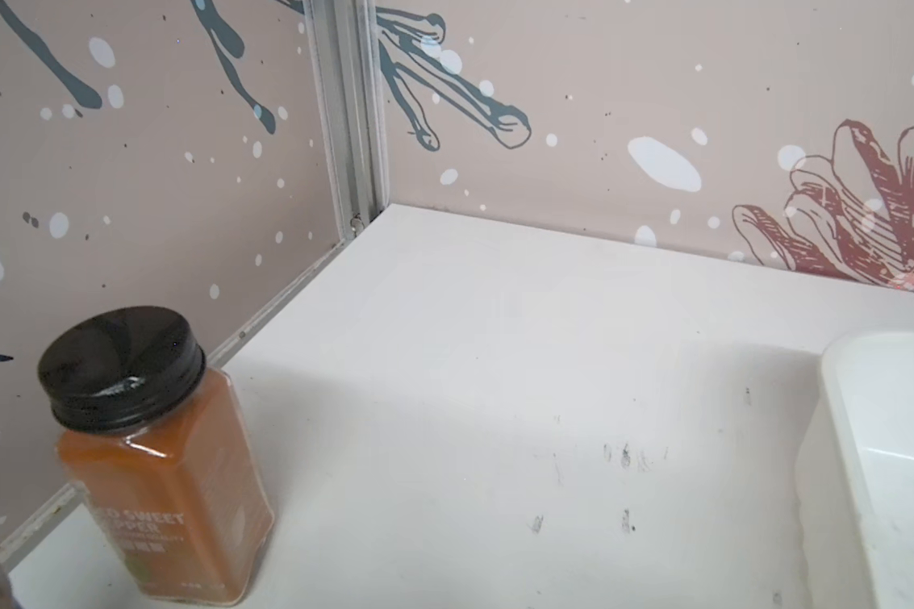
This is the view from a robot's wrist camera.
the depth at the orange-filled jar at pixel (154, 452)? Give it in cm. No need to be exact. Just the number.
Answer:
16
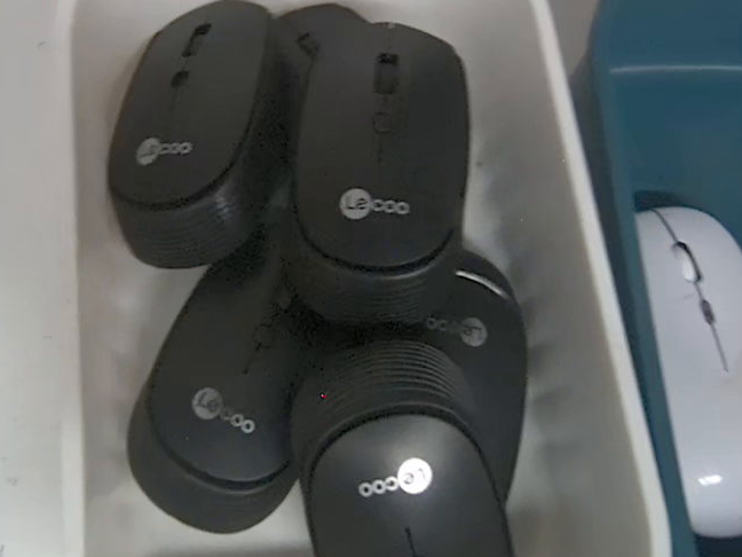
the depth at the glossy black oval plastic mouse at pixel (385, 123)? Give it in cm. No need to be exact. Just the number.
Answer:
25
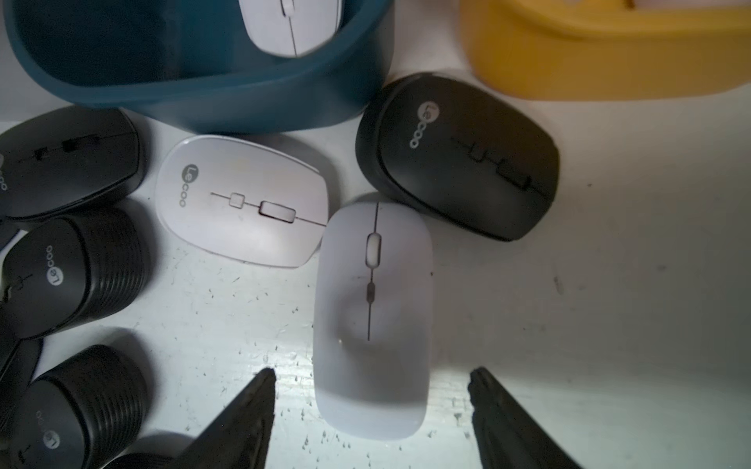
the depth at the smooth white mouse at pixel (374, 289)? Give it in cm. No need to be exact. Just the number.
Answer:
12
